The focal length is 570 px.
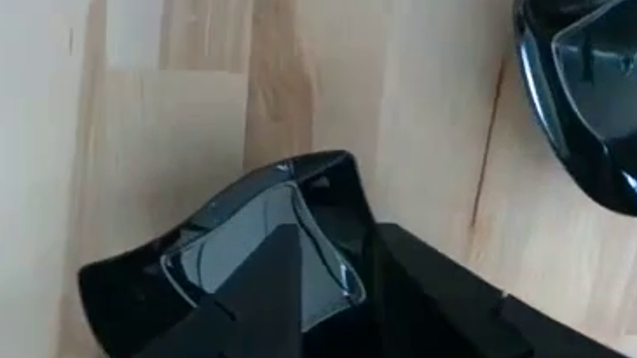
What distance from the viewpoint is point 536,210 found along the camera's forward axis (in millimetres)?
204

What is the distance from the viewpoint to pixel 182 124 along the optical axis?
0.178m

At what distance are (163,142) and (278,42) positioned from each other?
0.048 meters

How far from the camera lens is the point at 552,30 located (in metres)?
0.161

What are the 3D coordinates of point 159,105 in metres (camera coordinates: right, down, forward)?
(-0.050, -0.023, 0.175)

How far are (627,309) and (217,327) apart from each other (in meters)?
0.204

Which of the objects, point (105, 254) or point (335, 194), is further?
point (105, 254)

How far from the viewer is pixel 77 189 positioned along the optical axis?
0.179 metres

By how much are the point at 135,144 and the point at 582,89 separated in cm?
13.6

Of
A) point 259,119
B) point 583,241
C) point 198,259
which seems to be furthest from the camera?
point 583,241

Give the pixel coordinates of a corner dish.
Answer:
[241, 252]

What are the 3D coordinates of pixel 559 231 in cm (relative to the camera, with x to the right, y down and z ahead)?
(8.6, 1.8, 20.7)

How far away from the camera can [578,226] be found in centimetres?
20.8

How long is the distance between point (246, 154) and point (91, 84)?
5.2 cm

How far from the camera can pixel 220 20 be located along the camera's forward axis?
0.559 feet

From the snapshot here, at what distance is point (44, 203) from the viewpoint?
0.179 meters

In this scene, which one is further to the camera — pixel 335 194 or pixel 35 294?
pixel 35 294

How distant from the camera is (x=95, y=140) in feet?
0.575
